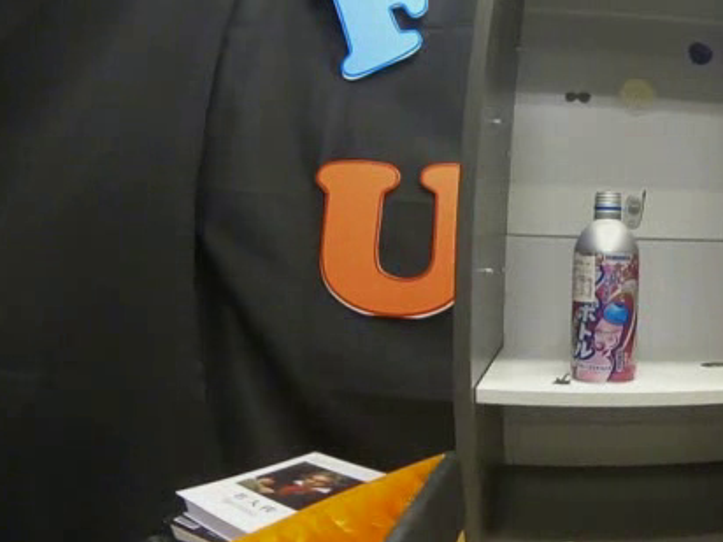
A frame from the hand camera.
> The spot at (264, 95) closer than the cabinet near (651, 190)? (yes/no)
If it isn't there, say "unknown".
No
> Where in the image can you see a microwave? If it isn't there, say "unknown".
unknown
